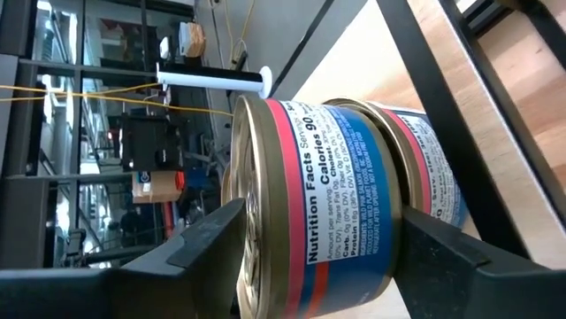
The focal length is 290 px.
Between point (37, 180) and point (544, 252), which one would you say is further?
point (37, 180)

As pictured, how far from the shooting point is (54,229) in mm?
2838

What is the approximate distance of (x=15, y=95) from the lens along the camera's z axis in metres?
3.004

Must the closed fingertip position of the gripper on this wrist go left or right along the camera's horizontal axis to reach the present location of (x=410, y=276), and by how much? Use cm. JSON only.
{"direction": "right", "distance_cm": 2.5}

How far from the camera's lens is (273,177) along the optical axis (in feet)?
0.258

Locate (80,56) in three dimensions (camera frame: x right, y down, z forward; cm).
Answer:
(-248.6, -123.1, 339.1)

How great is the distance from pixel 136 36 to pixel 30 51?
1164 millimetres

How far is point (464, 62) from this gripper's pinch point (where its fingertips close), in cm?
8.9

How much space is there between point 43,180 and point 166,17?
2774mm

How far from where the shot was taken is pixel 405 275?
85mm

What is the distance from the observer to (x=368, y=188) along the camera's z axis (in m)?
0.086

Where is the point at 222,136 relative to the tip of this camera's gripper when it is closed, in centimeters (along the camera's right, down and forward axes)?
(-81.8, -29.3, 340.0)

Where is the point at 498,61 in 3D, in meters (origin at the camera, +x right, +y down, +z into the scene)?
(0.179, -0.083, 0.241)

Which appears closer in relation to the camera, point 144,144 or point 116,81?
point 144,144

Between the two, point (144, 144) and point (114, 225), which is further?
point (114, 225)

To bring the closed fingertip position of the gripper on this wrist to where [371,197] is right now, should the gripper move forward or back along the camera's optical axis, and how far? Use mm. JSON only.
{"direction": "back", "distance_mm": 24}

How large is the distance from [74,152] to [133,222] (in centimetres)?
102.7

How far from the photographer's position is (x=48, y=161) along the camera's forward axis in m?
3.018

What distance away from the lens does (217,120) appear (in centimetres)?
359.7

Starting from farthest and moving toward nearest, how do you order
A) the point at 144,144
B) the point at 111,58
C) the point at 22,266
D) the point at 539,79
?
the point at 111,58 → the point at 22,266 → the point at 144,144 → the point at 539,79

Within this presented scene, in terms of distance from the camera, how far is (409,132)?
105 mm

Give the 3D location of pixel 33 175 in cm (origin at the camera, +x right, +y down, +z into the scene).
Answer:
(-259.7, 16.8, 288.0)

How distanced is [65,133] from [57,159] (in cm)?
30.4

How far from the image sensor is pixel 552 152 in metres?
0.212

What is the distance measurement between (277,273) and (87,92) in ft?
13.713

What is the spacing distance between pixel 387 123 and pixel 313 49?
78.58 inches

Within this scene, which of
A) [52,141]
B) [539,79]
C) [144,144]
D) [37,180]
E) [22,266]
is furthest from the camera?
[52,141]
